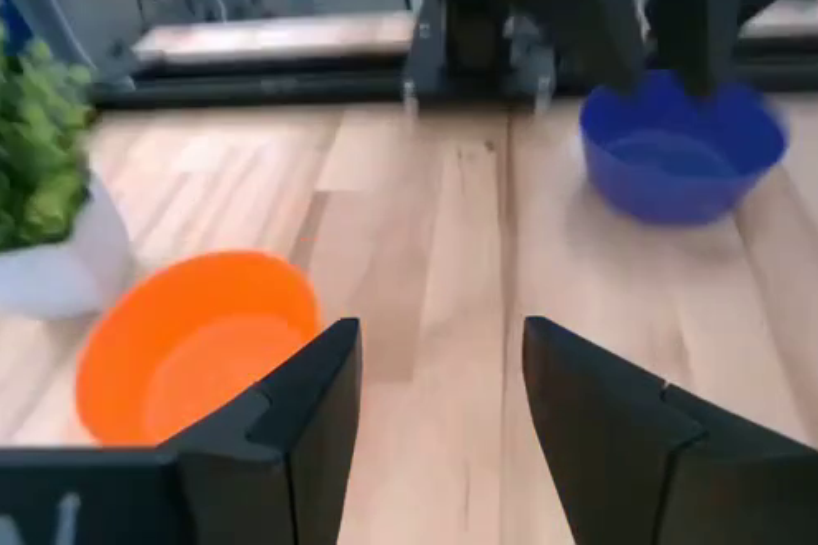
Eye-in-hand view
<question>If the image were cropped to keep only x < width / 2, would the blue bowl located at (681, 151) be cut out?</question>
<answer>yes</answer>
<question>If you cut the photo in half but wanted to keep the orange bowl located at (207, 327), which half would you keep, right or left?</question>
<answer>left</answer>
